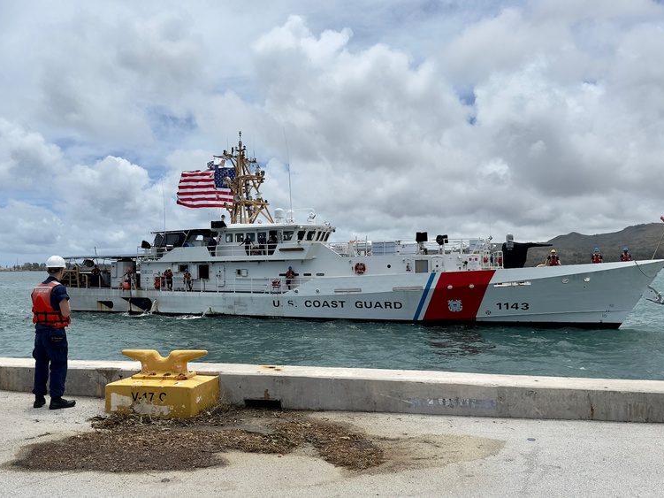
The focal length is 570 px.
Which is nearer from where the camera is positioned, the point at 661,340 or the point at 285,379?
the point at 285,379

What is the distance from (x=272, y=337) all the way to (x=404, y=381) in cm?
1413

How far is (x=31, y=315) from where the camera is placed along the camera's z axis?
92.7 feet

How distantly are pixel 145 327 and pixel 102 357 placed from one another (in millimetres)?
6449

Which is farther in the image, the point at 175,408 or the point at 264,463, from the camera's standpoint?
the point at 175,408

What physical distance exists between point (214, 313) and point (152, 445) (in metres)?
20.2

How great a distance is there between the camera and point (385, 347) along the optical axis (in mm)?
16504

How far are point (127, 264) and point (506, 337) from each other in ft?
60.4

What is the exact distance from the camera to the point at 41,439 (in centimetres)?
404

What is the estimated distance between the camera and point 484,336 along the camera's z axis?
18.3 metres

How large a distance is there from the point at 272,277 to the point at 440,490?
2028 cm

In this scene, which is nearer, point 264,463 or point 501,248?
point 264,463

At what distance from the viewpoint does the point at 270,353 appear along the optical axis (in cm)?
1565

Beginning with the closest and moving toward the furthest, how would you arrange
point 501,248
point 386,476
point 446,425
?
1. point 386,476
2. point 446,425
3. point 501,248

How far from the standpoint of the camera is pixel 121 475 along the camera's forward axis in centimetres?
335

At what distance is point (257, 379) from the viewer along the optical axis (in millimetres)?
5003

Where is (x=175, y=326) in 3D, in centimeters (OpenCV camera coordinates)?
(-607, 302, 2174)

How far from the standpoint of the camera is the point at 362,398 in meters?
4.93

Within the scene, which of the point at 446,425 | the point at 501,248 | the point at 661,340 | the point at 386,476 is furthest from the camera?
the point at 501,248

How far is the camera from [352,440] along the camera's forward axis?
13.5ft

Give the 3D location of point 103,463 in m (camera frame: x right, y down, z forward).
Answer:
(-1.45, 1.36, 3.53)

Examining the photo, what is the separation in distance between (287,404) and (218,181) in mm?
20975

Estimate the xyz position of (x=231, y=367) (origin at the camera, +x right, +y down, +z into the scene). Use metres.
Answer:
(-0.98, 1.15, 5.46)
